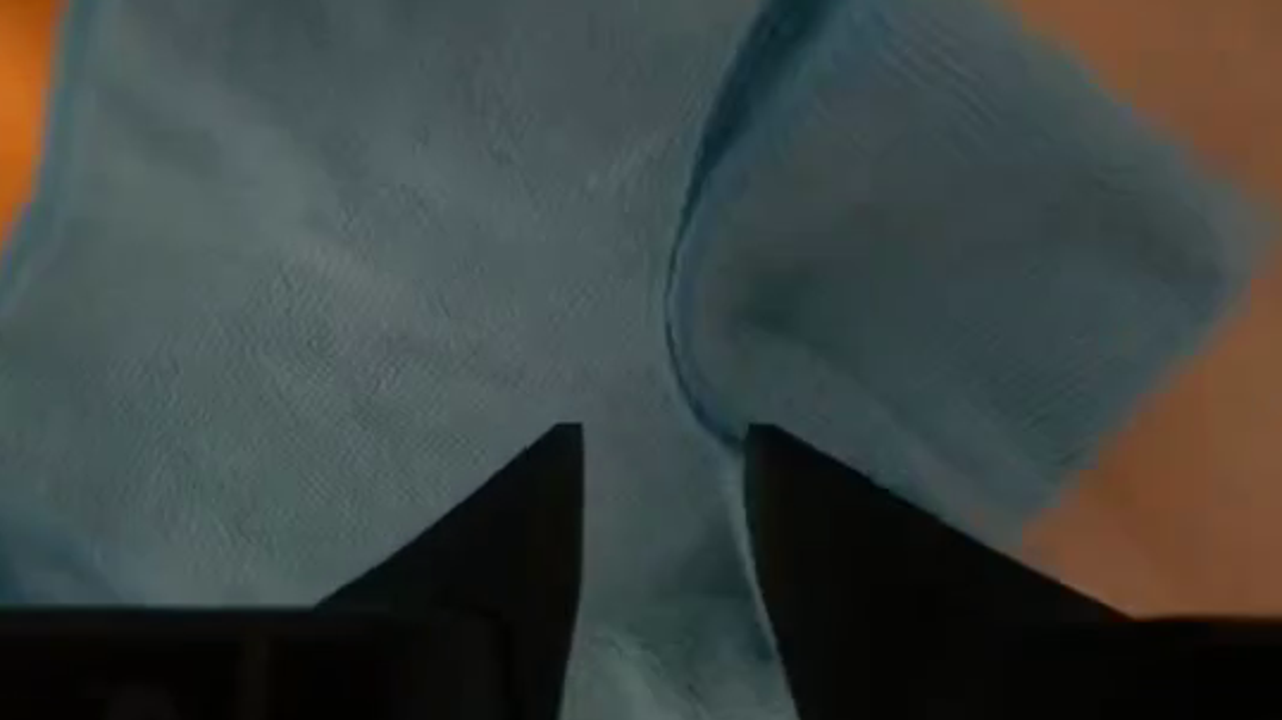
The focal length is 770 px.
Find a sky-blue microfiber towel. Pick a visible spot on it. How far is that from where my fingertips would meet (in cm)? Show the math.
Where the fingertips would meet: pixel (680, 469), depth ≈ 11.0 cm
Sky-blue microfiber towel: pixel (499, 175), depth ≈ 14.1 cm
Forward = object depth - fingertip depth = 14.1 - 11.0 = 3.1 cm
Right of the fingertips ≈ -3.0 cm
Down from the fingertips ≈ -4.8 cm
Total distance = sqrt(forward^2 + right^2 + down^2) = sqrt(3.1^2 + (-3.0)^2 + (-4.8)^2) = 6.5 cm
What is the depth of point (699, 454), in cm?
14.2
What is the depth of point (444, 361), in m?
0.155
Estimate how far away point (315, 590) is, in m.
0.159
